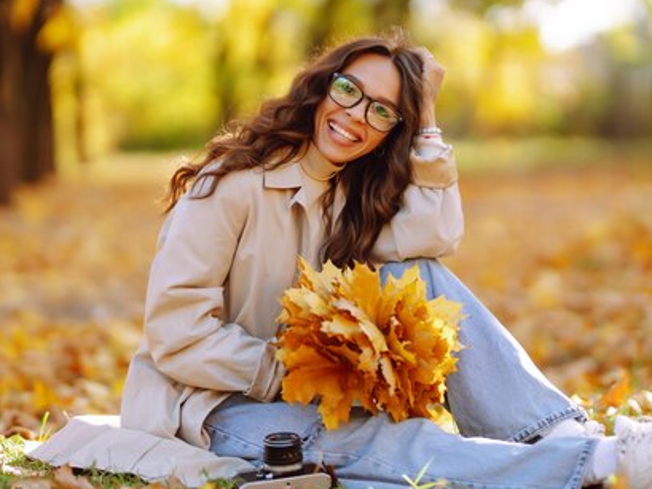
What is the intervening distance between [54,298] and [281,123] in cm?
474

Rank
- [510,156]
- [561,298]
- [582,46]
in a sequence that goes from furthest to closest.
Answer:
[582,46], [510,156], [561,298]

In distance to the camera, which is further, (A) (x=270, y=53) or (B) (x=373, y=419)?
(A) (x=270, y=53)

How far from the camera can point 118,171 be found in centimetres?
2524

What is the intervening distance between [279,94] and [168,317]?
0.93m

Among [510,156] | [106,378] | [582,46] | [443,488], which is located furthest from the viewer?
[582,46]

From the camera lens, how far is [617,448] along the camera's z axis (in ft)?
9.13

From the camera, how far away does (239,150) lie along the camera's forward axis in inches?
130

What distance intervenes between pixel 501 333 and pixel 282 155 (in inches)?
34.7

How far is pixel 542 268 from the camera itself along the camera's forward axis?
26.9ft

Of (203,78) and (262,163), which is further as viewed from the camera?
(203,78)

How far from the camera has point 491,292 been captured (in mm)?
7489

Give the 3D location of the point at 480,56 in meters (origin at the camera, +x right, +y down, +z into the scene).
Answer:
(3.21, -3.91, 21.63)

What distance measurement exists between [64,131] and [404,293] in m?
32.6

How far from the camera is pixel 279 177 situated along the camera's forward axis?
10.7 ft

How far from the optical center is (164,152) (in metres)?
39.2

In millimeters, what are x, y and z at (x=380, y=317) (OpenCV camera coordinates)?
(153, 207, 2958)

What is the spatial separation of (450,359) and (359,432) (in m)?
0.35

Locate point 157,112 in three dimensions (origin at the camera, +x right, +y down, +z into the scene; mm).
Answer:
(-5975, -4685, 37252)

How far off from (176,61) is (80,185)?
8183 millimetres

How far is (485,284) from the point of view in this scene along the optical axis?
7840mm

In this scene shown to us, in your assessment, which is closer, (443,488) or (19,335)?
(443,488)

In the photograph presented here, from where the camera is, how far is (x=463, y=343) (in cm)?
309
